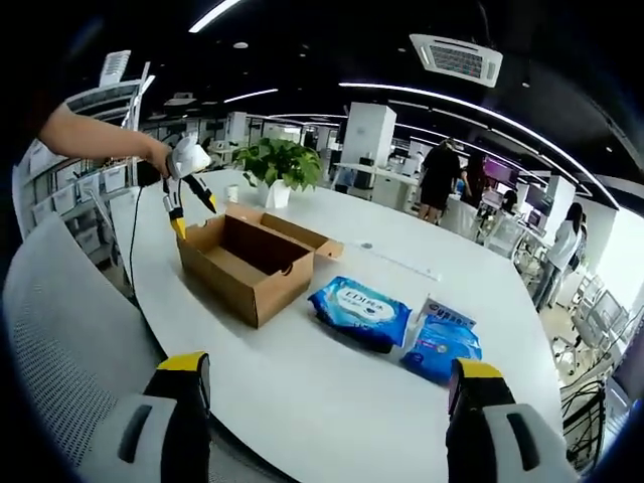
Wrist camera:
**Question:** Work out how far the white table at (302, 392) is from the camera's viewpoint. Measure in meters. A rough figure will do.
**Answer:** It's 0.25 meters away.

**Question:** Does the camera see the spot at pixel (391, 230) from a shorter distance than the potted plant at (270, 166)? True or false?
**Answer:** false

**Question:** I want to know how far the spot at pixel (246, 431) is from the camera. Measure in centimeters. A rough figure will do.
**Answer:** 18 centimeters from the camera.

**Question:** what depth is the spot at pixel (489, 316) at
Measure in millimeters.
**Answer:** Its depth is about 440 millimeters.

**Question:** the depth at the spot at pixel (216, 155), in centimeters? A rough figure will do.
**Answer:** Roughly 487 centimeters.

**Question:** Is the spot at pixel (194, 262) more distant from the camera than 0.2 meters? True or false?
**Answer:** true

